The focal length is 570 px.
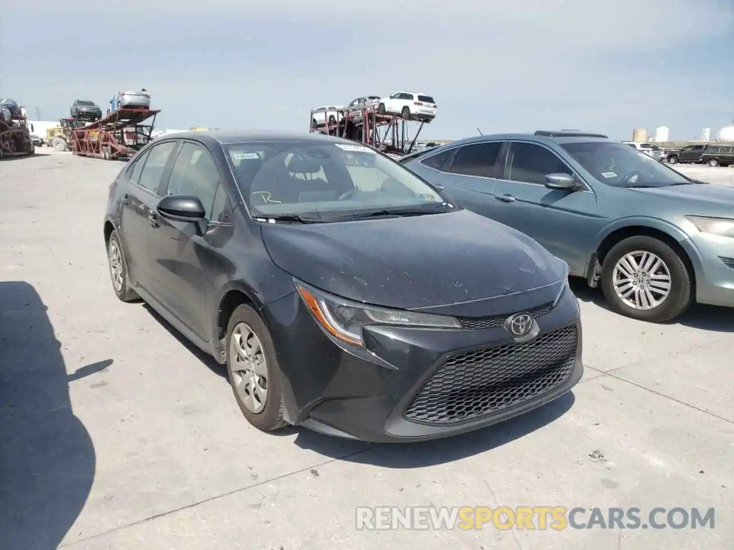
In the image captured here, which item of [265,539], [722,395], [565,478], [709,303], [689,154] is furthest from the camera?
[689,154]

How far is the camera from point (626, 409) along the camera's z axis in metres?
3.35

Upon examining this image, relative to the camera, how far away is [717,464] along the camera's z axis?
9.19ft

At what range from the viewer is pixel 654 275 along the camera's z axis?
15.7 ft

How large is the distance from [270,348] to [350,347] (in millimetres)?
462

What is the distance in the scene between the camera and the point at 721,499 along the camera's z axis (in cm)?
254

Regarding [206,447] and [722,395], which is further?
[722,395]

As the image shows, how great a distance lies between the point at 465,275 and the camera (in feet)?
8.93

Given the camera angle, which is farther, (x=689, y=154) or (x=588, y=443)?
(x=689, y=154)

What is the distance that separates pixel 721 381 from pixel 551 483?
1861mm

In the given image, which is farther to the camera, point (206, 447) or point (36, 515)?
point (206, 447)

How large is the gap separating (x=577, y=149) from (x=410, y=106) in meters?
21.8

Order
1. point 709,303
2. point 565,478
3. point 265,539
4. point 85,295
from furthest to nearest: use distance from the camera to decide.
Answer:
point 85,295
point 709,303
point 565,478
point 265,539

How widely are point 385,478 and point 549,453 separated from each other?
866 mm

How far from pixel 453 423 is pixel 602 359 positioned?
1993 millimetres

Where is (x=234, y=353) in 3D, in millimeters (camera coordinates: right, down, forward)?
(-730, 430, 3121)

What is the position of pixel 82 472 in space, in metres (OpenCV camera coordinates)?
(-1.34, 0.93, 2.67)

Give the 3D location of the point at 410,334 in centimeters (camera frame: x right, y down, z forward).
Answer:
(19, 26, 245)

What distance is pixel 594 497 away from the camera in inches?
101

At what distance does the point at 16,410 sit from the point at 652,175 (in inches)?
221

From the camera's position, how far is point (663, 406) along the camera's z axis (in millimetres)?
3391

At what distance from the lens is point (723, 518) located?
242 cm

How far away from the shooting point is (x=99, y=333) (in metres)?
4.44
